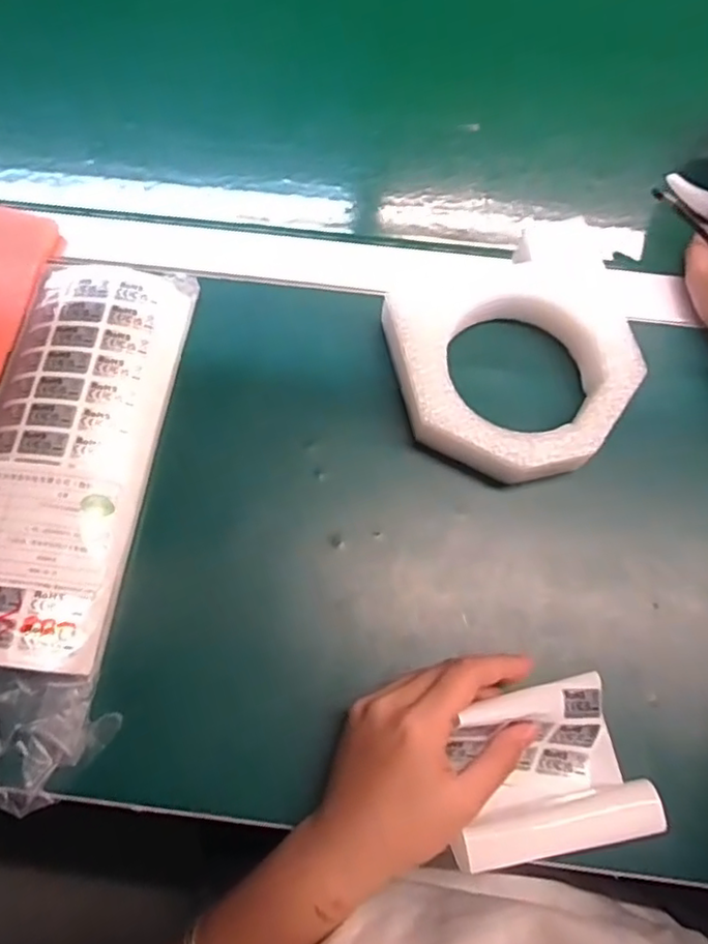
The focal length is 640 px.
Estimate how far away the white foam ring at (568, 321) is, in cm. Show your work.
Endpoints: (394, 371), (646, 371)
True size ≈ 16.4 cm
Apparent size = 646 - 394 = 252 px
Depth = focal length * true size / apparent size = 640 * 16.4 / 252 = 41.7 cm
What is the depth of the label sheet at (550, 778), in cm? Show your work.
Endpoints: (451, 848), (662, 802)
True size ≈ 11.5 cm
Apparent size = sqrt((662 - 451)^2 + (848 - 802)^2) = 216 px
Depth = focal length * true size / apparent size = 640 * 11.5 / 216 = 34.1 cm
